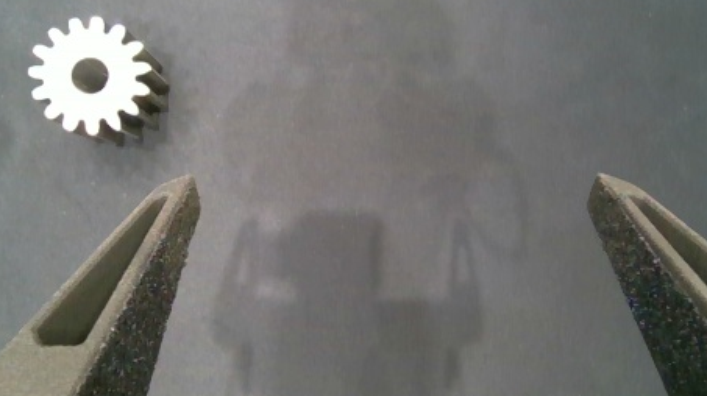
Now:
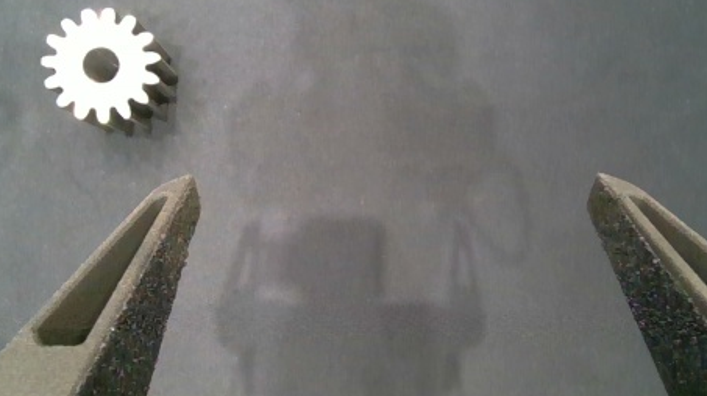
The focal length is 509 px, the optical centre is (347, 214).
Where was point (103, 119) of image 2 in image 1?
[93, 130]
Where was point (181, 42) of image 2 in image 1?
[172, 51]
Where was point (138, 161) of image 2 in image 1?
[129, 171]
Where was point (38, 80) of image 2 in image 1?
[25, 90]
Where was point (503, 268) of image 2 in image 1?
[499, 278]
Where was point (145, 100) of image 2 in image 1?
[136, 111]
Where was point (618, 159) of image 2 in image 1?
[616, 167]
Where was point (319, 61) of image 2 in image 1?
[312, 69]
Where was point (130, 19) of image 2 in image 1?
[119, 28]
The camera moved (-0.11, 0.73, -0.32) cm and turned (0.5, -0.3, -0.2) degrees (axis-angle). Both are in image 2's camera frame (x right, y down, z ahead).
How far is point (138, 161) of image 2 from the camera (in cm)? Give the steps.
Match in image 1: (129, 171)
Lens distortion: small
Without the rotation = (129, 171) rotated by (-0.5, 0.3, 0.2) degrees = (132, 175)
Parallax in y = 175 − 161 = 14 px
Pixels from centre = 175 − 214 = -39 px
Depth = (focal length × move down − pixels from centre × move ahead) ÷ parallax = (509 × 0.73 − (-39) × (-0.32)) ÷ 14 = (371.57 − 12.48) ÷ 14 = 359.09 ÷ 14 = 25.6 cm
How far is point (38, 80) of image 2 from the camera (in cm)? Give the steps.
Match in image 1: (25, 90)
Lens distortion: small
Without the rotation = (25, 90) rotated by (-0.5, 0.3, 0.2) degrees = (30, 94)
Parallax in y = 94 − 80 = 14 px
Pixels from centre = 94 − 214 = -120 px
Depth = (focal length × move down − pixels from centre × move ahead) ÷ parallax = (509 × 0.73 − (-120) × (-0.32)) ÷ 14 = (371.57 − 38.4) ÷ 14 = 333.17 ÷ 14 = 23.8 cm
